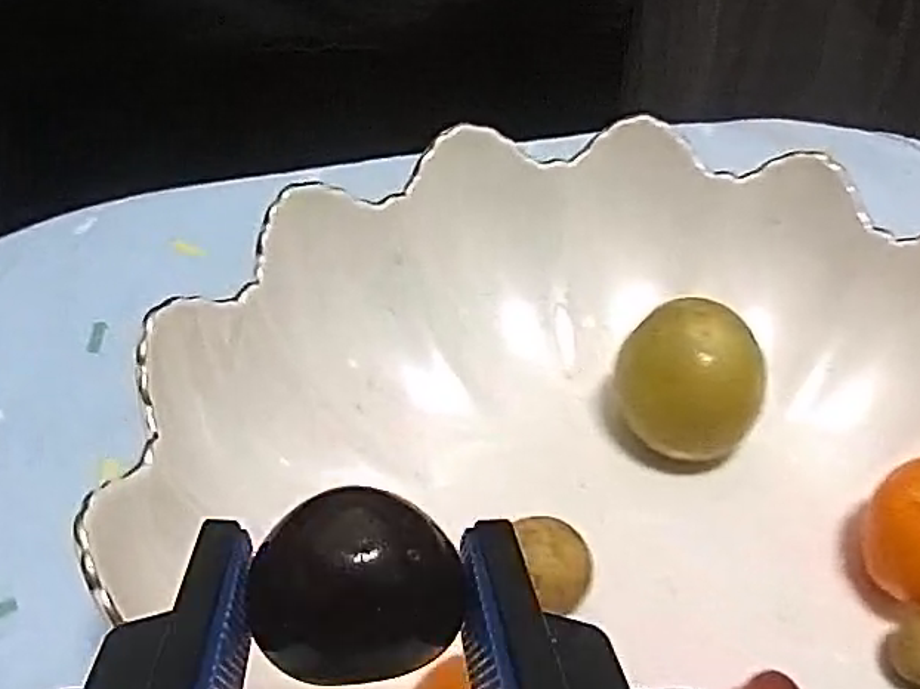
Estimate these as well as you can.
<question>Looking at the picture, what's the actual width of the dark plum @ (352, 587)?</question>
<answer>About 27mm</answer>
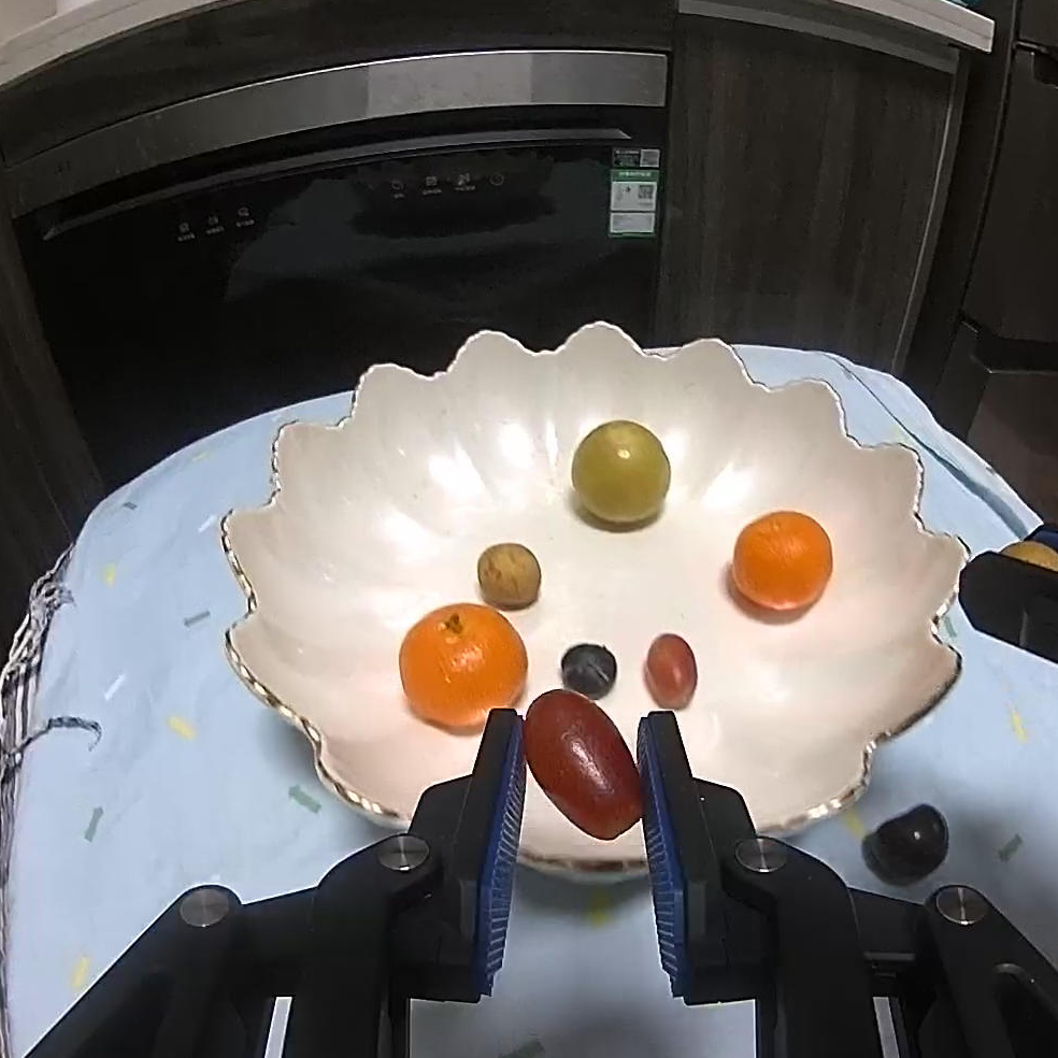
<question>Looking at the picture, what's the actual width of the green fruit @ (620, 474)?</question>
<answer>About 46mm</answer>
